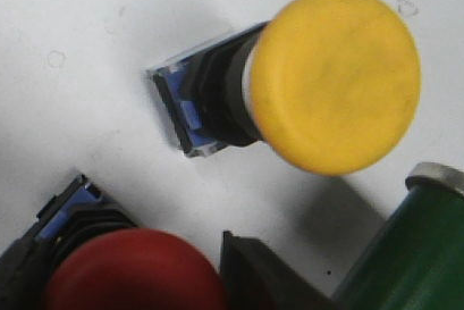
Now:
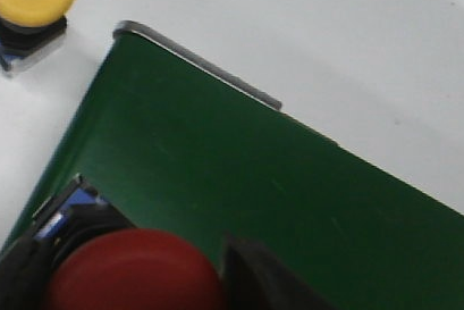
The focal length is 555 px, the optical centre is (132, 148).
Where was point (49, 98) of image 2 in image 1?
[226, 188]
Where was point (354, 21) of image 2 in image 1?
out of view
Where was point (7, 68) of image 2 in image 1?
[189, 148]
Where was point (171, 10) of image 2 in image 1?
[431, 79]
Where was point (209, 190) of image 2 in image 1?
out of view
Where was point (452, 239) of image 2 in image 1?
out of view
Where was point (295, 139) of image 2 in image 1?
out of view
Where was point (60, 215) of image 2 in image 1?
on the gripper
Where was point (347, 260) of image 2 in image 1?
out of view
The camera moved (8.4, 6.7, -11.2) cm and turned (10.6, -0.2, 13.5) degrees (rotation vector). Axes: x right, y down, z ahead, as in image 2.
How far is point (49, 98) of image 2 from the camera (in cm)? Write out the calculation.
In image 1: (226, 188)
Lens distortion: small
Corrected for the turn = (226, 188) rotated by (-10.6, 0.2, -13.5) degrees = (250, 269)
Parallax in x = 250 - 49 = 201 px
Pixels from centre = 250 - 132 = 118 px
Depth = (focal length * move right - pixels from centre * move ahead) / parallax = (555 * 8.4 - 118 * (-11.2)) / 201 = (4662 - (-1321.6)) / 201 = 5983.6 / 201 = 29.8 cm
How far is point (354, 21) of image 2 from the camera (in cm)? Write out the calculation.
In image 1: out of view, so can't triangulate
Depth: about 35.1 cm
